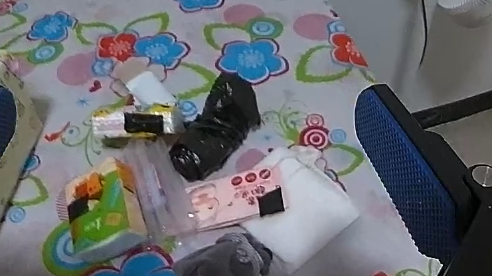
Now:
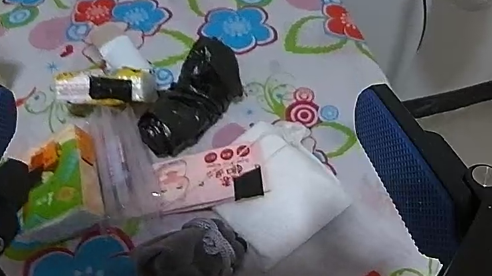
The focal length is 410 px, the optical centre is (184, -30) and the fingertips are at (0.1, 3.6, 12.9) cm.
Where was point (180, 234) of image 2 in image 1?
[217, 247]
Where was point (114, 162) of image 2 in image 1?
[152, 189]
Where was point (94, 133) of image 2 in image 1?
[131, 163]
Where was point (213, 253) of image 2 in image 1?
[245, 261]
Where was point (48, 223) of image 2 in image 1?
[97, 245]
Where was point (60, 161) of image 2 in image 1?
[104, 190]
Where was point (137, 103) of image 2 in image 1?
[167, 135]
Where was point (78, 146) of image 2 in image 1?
[119, 176]
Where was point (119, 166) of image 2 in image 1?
[156, 192]
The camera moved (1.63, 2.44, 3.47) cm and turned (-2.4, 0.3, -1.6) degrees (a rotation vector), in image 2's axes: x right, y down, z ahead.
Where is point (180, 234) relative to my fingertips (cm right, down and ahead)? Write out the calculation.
Match in image 1: (217, 247)
Lens distortion: too large to triangulate
Depth by eye ≈ 17.5 cm
Right of the camera ≈ -0.2 cm
Down from the camera ≈ 13.3 cm
Offset = (right, down, depth) − fingertips = (-0.2, 13.3, 17.5) − (0.1, 3.6, 12.9) = (-0.3, 9.7, 4.6) cm
Between the fingers? no
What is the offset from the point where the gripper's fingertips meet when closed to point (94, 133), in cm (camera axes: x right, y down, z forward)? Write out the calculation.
Match in image 1: (131, 163)
Lens distortion: large, but it mostly cancels out here
Corrected for the turn = (131, 163) rotated by (2.4, -0.3, 1.6) degrees = (125, 141)
Parallax in x = 125 − 94 = 31 px
Pixels from centre = 125 − 184 = -59 px
Depth = (focal length × move right − pixels from centre × move ahead) ÷ parallax = (410 × 1.63 − (-59) × 3.47) ÷ 31 = (668.3 − (-204.73)) ÷ 31 = 873.03 ÷ 31 = 28.2 cm
Right of the camera ≈ -6.7 cm
Down from the camera ≈ 12.1 cm
Offset = (right, down, depth) − fingertips = (-6.7, 12.1, 28.2) − (0.1, 3.6, 12.9) = (-6.8, 8.5, 15.3) cm
Between the fingers? no
